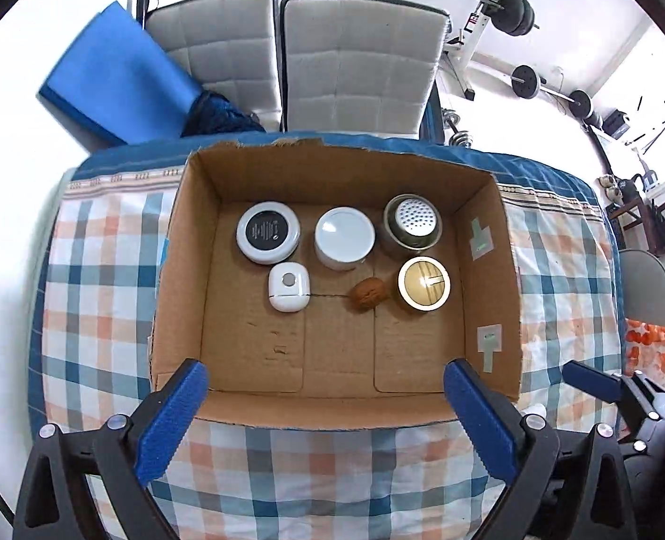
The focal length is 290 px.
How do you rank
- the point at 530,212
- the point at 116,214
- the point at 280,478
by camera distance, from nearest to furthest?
1. the point at 280,478
2. the point at 116,214
3. the point at 530,212

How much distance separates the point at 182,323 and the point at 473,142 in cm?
161.1

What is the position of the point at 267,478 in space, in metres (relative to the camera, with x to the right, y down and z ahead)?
(-0.073, 0.238, 0.263)

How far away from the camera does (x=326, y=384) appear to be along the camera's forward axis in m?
0.30

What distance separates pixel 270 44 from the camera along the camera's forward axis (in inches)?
22.08

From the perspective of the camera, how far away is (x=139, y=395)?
0.896 ft

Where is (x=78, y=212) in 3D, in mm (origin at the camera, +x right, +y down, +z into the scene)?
(-401, -93, 321)

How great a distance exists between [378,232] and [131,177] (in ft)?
1.21

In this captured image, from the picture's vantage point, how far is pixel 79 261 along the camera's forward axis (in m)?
0.30

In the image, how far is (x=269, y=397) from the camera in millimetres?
280

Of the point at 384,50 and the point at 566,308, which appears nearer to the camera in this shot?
the point at 566,308

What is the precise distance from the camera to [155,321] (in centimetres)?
20.0

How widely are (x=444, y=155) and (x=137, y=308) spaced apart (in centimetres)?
47.5

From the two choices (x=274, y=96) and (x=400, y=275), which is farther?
(x=274, y=96)

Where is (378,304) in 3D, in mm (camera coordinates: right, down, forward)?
(53, 39, 328)

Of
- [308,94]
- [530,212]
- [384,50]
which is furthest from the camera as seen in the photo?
[308,94]

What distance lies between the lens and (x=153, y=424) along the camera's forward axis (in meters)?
0.07

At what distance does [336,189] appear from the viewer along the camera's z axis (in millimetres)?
324

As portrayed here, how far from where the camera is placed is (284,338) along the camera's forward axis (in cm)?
30.8

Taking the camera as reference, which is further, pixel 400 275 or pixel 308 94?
pixel 308 94

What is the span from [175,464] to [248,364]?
0.17m

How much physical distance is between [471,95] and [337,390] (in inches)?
75.10

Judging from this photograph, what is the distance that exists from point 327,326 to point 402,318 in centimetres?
8.7
